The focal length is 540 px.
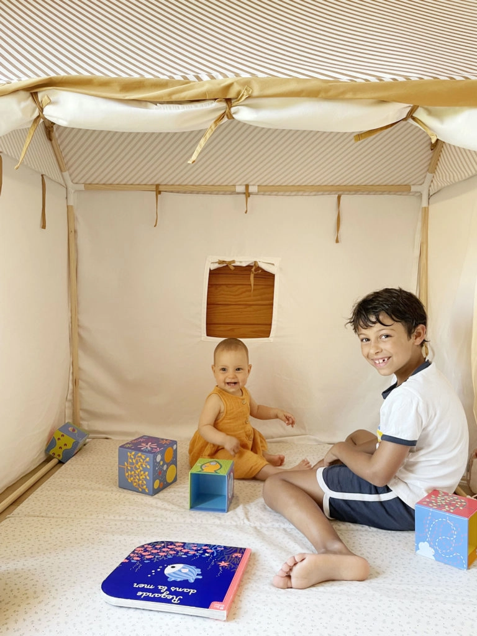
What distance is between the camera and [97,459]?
2.36 meters

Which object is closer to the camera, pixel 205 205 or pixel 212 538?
pixel 212 538

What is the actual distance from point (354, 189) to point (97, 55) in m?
1.38

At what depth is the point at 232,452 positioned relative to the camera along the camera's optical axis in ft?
6.95

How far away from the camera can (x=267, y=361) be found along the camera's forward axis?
105 inches

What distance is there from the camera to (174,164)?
2496 mm

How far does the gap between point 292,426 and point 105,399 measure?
941 mm

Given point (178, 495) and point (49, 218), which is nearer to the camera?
point (178, 495)

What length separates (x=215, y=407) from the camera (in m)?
2.26

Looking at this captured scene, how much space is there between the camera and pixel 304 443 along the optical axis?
2621 millimetres

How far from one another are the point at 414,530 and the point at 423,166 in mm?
1564

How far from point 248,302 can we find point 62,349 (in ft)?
3.01

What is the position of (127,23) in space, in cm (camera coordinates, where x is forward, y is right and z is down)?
(168, -34, -91)

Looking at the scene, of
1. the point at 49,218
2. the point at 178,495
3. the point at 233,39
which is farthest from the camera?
the point at 49,218

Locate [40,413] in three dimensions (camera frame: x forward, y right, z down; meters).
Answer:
(2.31, -0.85, 0.41)

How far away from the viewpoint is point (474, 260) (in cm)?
203

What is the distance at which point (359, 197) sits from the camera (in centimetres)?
258

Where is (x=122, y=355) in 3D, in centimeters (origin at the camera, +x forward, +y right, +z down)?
(268, -57, 19)

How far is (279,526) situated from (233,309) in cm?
118

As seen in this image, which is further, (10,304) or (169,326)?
(169,326)

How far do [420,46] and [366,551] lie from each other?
1545mm

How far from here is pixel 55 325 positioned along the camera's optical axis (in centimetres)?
246

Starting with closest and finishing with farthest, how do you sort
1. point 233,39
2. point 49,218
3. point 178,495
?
point 233,39 < point 178,495 < point 49,218
